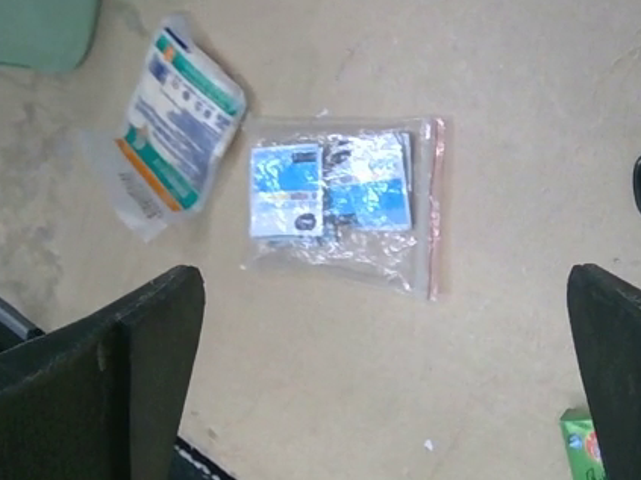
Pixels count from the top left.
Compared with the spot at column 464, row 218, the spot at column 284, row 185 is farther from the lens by 0.048m.
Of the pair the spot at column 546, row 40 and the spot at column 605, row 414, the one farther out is the spot at column 546, row 40.
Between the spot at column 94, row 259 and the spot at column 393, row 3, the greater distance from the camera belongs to the spot at column 94, row 259.
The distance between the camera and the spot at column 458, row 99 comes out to 0.312m.
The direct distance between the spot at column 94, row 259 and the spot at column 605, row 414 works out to 0.441m.
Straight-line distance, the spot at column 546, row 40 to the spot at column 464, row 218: 0.092m.
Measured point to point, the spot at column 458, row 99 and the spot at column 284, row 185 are 0.109m apart.
